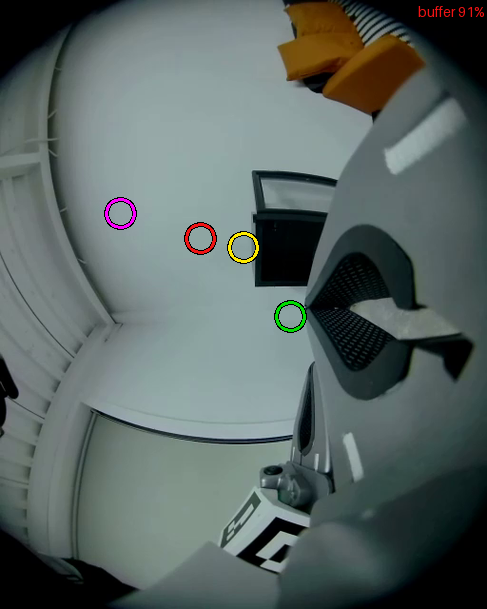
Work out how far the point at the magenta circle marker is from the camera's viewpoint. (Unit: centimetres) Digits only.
83

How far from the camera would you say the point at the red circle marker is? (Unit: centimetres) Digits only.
100

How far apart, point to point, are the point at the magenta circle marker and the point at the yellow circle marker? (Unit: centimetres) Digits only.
105

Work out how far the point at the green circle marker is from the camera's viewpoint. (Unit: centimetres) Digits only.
140

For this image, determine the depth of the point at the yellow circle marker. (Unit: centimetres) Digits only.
105

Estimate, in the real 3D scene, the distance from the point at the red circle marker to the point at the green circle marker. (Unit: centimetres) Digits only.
109

